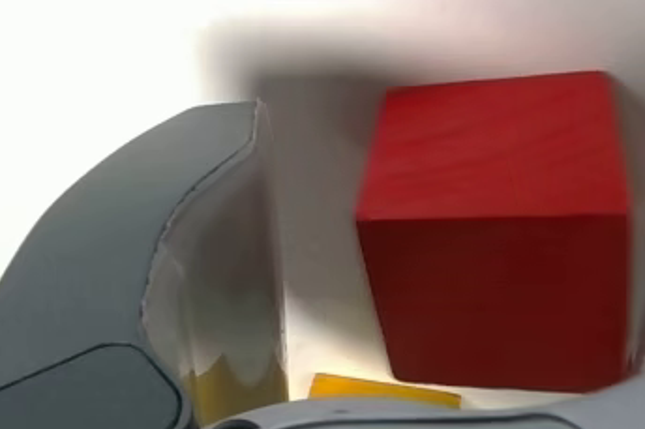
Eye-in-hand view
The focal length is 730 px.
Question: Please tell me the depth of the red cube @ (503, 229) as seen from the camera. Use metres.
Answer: 0.11 metres, roughly.

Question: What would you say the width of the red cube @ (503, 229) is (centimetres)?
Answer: I'd put it at 4 centimetres.

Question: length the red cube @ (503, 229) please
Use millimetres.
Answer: About 55 millimetres, I think.

